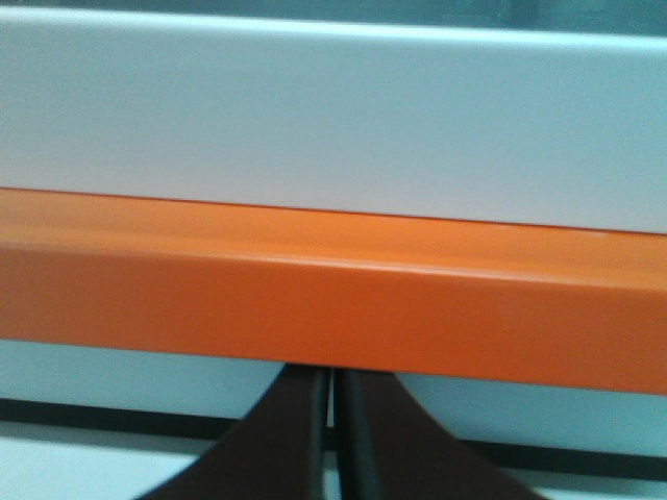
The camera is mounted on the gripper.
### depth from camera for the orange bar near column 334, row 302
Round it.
about 4 inches

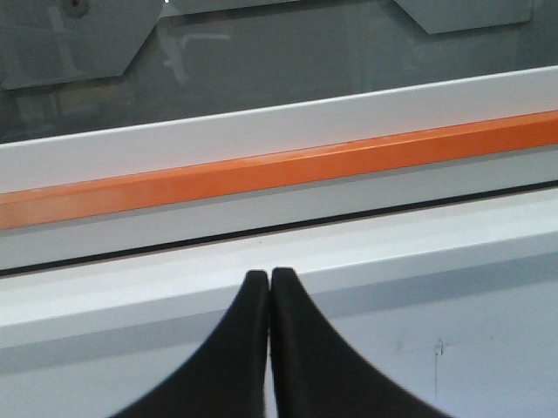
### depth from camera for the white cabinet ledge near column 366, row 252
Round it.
about 13 inches

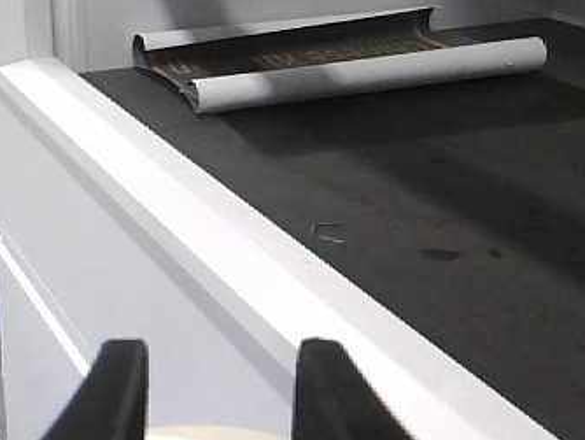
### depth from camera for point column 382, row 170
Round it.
about 28 inches

